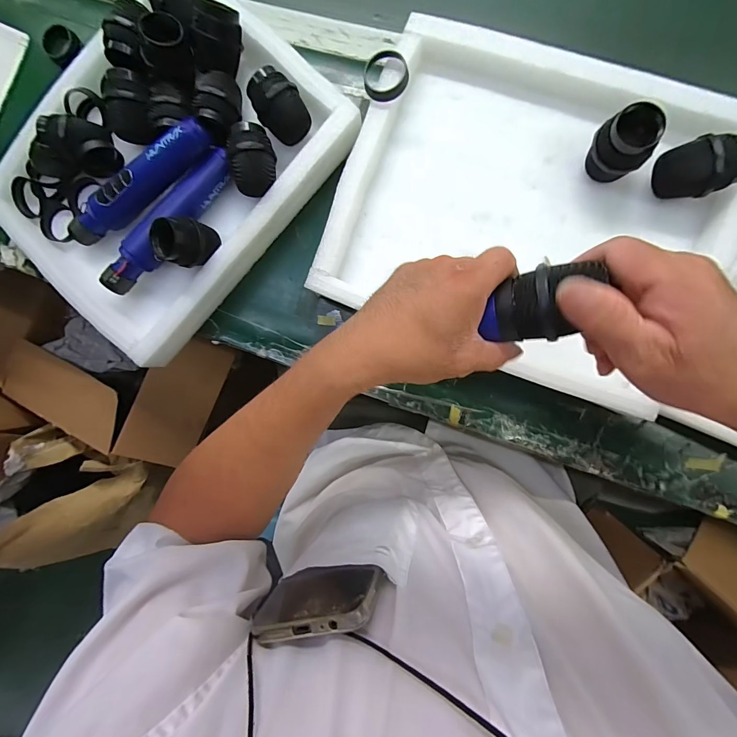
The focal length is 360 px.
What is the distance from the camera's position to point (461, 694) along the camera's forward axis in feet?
0.569

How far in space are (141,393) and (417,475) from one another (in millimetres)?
532

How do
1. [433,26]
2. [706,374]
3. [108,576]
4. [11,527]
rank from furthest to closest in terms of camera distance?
[11,527], [433,26], [108,576], [706,374]

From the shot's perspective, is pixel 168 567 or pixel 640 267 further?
pixel 168 567

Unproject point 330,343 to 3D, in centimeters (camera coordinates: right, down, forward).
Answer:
(-2.6, -1.7, 24.0)

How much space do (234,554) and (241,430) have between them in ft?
0.288

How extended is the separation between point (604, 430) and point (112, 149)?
626mm

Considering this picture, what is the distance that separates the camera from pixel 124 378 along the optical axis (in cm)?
71.3

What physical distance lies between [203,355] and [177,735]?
61.4 cm

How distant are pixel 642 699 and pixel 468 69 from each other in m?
0.499

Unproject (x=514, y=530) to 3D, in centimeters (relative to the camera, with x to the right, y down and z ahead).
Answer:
(12.0, 13.3, 29.4)

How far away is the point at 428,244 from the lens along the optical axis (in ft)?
1.228

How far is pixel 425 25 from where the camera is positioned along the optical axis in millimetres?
354

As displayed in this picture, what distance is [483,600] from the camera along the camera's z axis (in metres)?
0.232

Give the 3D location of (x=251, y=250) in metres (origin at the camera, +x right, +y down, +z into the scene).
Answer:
(-0.128, -0.129, 0.390)

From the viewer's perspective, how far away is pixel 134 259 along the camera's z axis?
38.5cm

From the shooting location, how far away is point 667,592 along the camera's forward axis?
67.1 cm

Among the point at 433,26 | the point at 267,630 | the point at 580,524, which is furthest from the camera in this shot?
the point at 580,524

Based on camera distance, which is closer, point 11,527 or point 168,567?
point 168,567

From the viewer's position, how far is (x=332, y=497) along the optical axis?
421 millimetres

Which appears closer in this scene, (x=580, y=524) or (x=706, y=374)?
(x=706, y=374)

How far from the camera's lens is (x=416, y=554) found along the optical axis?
0.270 metres

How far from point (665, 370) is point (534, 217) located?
23.0 cm
